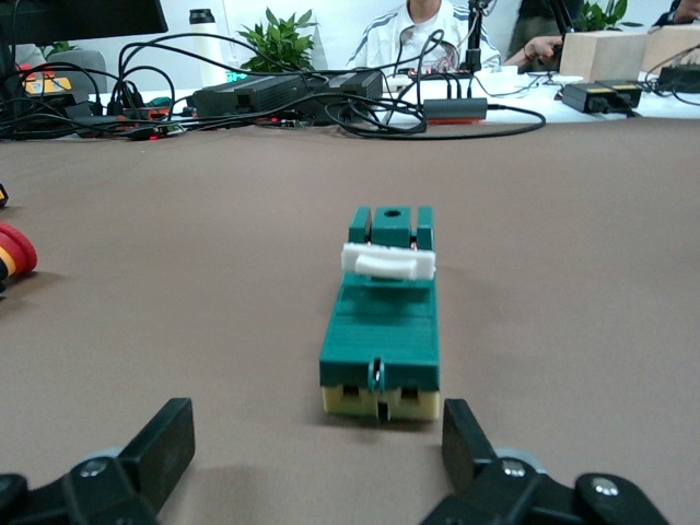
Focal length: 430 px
Tell me: pixel (190,306) or pixel (512,462), which is nearer the camera? Reply in plain English.

I'd say pixel (512,462).

Compare the depth of pixel (129,427) and pixel (33,256). Which is farther? Reply in plain English.

Pixel (33,256) is farther.

Is pixel (605,92) less than 30 cm out from the lens?

no

Which is nearer to the camera, would you say: pixel (423,166) or pixel (153,394)? Reply in plain English.

Pixel (153,394) is the nearer one.

